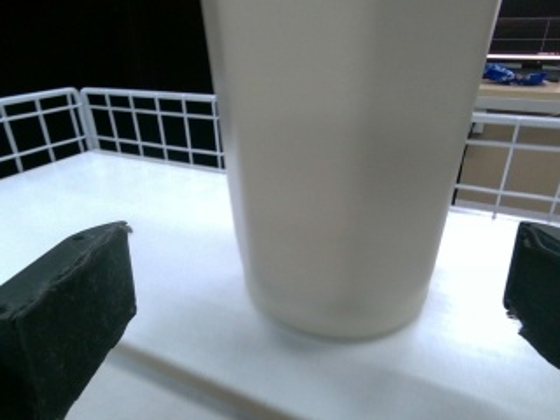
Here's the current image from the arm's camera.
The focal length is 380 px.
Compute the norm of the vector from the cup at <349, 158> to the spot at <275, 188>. 21 millimetres
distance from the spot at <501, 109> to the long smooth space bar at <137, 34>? This image doesn't seem to have a long smooth space bar in it.
